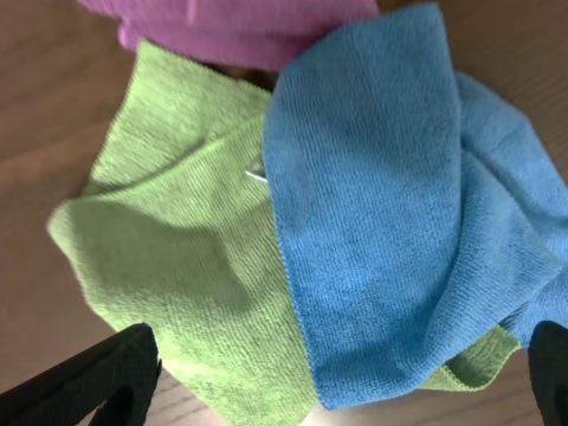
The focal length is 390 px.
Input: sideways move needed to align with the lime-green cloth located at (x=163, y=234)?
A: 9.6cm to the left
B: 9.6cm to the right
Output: A
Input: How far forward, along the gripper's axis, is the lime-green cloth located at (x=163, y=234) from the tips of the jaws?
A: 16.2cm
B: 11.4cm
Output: B
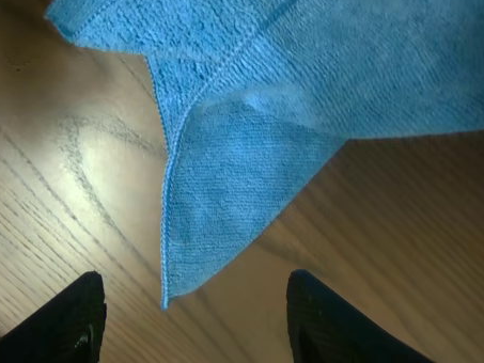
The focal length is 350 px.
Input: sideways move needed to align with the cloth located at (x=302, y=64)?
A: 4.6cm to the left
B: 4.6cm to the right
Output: B
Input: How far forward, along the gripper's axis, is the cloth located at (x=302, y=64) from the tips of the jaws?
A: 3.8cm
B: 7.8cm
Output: B
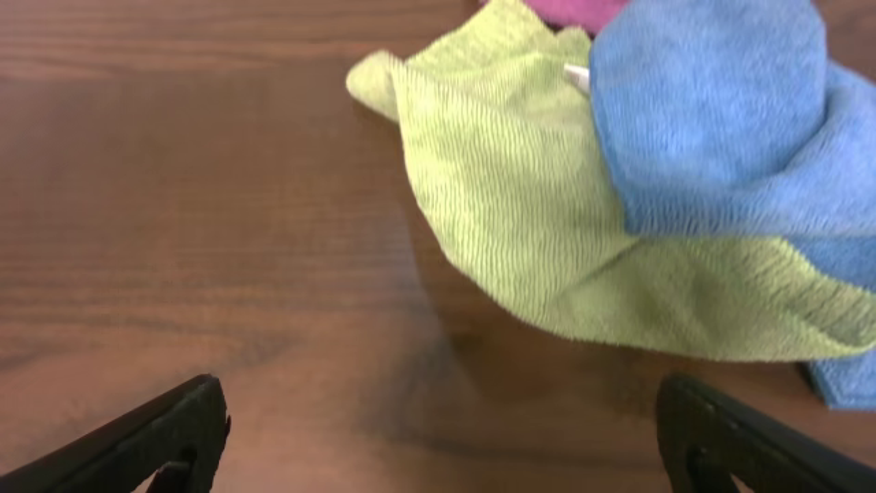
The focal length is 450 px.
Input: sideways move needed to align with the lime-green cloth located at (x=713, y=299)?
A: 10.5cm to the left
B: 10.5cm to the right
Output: B
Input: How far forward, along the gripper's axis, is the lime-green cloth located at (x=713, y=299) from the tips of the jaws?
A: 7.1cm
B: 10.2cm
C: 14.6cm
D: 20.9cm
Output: A
